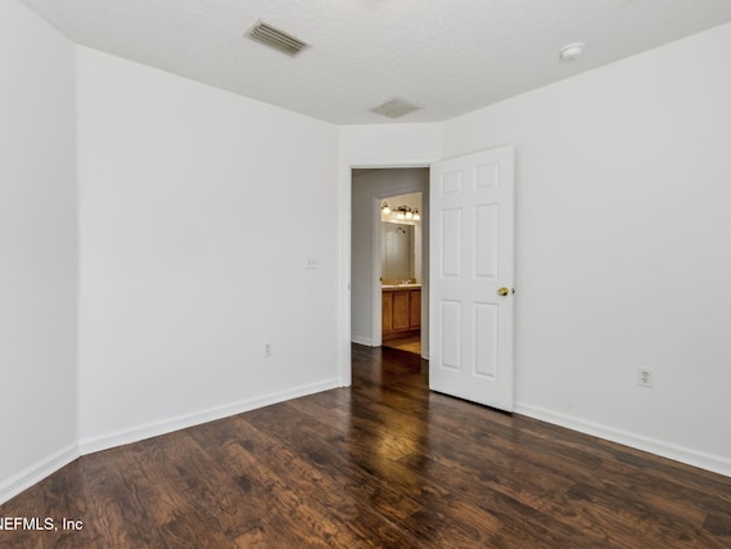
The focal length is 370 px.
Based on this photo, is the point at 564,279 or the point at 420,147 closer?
the point at 564,279

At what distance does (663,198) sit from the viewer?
2.39m

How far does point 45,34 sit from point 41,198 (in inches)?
36.2

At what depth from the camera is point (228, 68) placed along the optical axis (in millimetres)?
2538

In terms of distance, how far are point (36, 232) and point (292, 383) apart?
6.98 ft

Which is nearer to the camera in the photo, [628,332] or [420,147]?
[628,332]

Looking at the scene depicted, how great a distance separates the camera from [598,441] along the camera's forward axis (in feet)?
8.39

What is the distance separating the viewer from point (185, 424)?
8.71 feet

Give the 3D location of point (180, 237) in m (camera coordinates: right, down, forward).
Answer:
(-1.33, -0.27, 2.64)

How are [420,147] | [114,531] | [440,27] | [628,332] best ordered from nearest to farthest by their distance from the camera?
1. [114,531]
2. [440,27]
3. [628,332]
4. [420,147]

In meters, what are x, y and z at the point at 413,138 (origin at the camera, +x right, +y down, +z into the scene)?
(0.45, -1.31, 3.61)

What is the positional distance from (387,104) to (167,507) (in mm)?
3119

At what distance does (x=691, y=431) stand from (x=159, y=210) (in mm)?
3641

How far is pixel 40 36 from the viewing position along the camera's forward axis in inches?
78.3

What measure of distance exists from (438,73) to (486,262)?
149 centimetres

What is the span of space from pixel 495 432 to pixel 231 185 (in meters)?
2.68

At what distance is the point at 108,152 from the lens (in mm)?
2336

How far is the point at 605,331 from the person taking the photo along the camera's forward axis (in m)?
2.63

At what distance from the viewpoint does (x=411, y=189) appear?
485 cm

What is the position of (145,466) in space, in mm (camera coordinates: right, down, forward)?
(-1284, 1116, 2133)

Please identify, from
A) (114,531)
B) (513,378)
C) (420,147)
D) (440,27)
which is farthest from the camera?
(420,147)

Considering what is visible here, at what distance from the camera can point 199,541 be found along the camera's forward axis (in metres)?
1.54

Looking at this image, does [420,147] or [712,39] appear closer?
[712,39]
